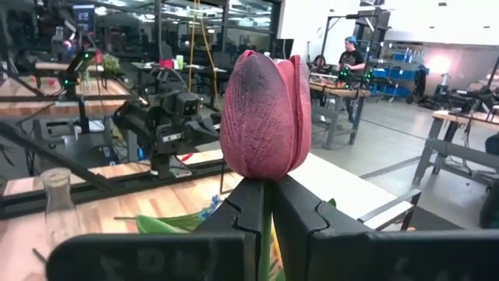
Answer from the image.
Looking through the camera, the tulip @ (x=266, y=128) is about 9cm away.
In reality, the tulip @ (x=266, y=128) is 3cm wide.
